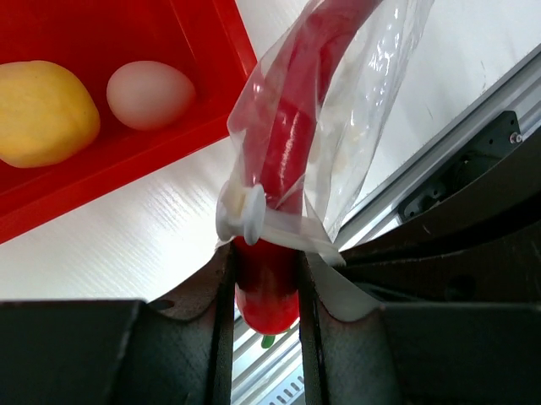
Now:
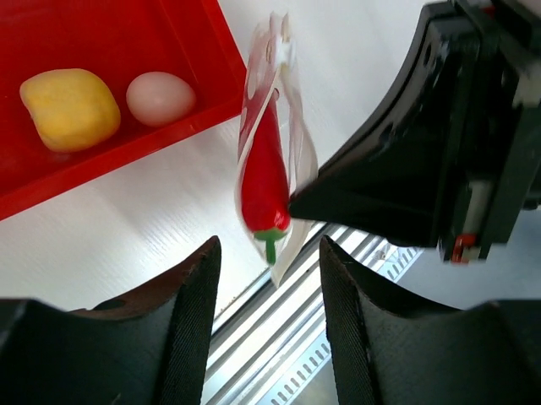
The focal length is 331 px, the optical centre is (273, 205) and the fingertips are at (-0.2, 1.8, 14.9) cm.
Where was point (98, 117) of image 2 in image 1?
[67, 129]
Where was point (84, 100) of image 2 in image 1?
[46, 110]
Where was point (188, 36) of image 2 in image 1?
[187, 11]
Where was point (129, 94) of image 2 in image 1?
[110, 89]
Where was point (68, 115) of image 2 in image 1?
[27, 130]
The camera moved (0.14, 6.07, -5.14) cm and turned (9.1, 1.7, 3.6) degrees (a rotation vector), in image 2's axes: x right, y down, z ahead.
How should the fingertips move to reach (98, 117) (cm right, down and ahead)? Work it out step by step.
Match in image 1: (67, 129)
Lens distortion: small
Without the rotation = (67, 129) rotated by (-9.1, -1.7, -3.6) degrees = (55, 195)
Shift in y = 195 − 117 = 78 px
Pixels from centre = 195 − 205 = -10 px
Depth = (focal length × move down − pixels from centre × move ahead) / shift = (331 × 6.07 − (-10) × (-5.14)) / 78 = (2009.17 − 51.4) / 78 = 1957.77 / 78 = 25.1 cm
Right of the camera = (x − centre x) × depth / focal length = (98 − 273) × 25.1 / 331 = -13.3 cm
Down from the camera = (y − centre y) × depth / focal length = (117 − 205) × 25.1 / 331 = -6.7 cm
Offset = (right, down, depth) − fingertips = (-13.3, -6.7, 25.1) − (-0.2, 1.8, 14.9) = (-13.1, -8.5, 10.2) cm
Is that point where the fingertips would close? no
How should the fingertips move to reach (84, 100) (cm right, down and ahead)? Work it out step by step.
Match in image 1: (46, 110)
Lens distortion: small
Without the rotation = (46, 110) rotated by (-9.1, -1.7, -3.6) degrees = (34, 178)
Shift in y = 178 − 100 = 78 px
Pixels from centre = 178 − 205 = -27 px
Depth = (focal length × move down − pixels from centre × move ahead) / shift = (331 × 6.07 − (-27) × (-5.14)) / 78 = (2009.17 − 138.78) / 78 = 1870.39 / 78 = 24.0 cm
Right of the camera ≈ -13.9 cm
Down from the camera ≈ -7.7 cm
Offset = (right, down, depth) − fingertips = (-13.9, -7.7, 24.0) − (-0.2, 1.8, 14.9) = (-13.7, -9.5, 9.1) cm
Is that point where the fingertips would close? no
